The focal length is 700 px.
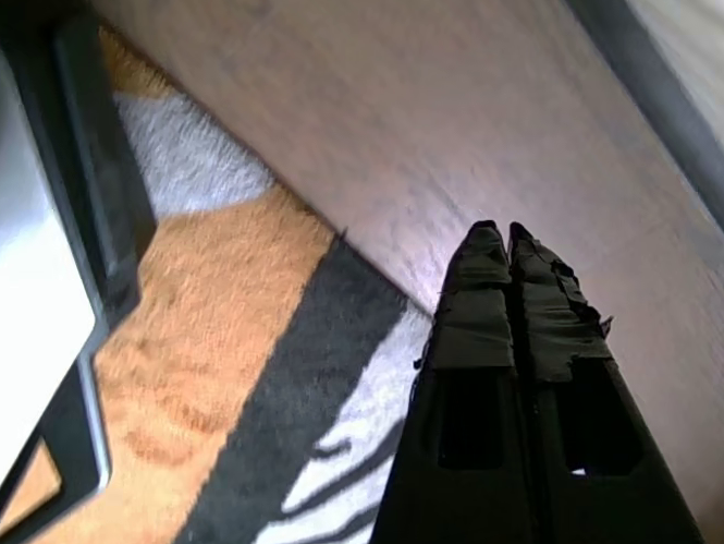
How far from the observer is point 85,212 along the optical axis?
343 millimetres

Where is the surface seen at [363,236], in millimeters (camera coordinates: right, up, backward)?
(2, 30, -597)

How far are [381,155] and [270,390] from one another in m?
0.261

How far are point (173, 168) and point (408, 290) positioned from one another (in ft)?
0.712

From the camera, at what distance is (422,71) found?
0.520 metres

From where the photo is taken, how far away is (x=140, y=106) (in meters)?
0.547

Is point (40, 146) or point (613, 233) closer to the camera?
point (40, 146)

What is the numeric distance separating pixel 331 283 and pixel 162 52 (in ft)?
0.735

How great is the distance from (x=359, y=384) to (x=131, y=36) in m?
0.351

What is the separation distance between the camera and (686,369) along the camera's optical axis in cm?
64.2

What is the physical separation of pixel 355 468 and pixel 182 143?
368 millimetres

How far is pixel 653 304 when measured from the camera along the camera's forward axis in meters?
0.610

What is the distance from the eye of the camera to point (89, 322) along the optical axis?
36.9cm

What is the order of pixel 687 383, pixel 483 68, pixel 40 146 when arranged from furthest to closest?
1. pixel 687 383
2. pixel 483 68
3. pixel 40 146

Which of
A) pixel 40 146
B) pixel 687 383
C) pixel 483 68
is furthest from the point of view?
pixel 687 383

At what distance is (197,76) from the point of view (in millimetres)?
539

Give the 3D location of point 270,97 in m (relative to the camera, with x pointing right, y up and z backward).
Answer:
(-0.067, 0.131, -0.542)

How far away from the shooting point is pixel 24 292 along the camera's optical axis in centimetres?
34.5

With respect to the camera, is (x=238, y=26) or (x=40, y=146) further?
(x=238, y=26)

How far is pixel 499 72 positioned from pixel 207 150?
0.761ft

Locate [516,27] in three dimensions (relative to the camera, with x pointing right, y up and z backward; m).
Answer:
(0.111, 0.175, -0.497)

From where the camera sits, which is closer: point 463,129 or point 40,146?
point 40,146

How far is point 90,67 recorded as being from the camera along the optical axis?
1.098ft
